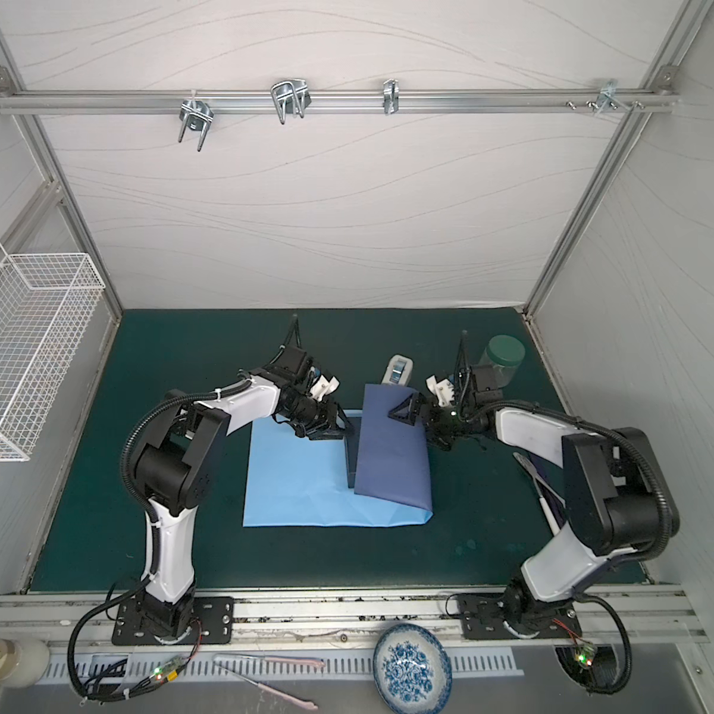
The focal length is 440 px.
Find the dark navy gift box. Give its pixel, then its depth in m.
(351, 439), 0.913 m
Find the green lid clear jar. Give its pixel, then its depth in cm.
(504, 353), 100.9 cm
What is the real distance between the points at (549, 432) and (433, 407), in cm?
28.8
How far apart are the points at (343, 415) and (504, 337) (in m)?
0.458
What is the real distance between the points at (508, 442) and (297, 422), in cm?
37.2
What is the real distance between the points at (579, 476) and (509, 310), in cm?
85.8
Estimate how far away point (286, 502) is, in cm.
88.9
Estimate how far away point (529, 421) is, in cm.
63.4
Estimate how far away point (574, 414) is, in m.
1.090
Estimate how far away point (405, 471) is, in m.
0.867
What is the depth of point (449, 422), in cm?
83.2
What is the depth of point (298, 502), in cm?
89.0
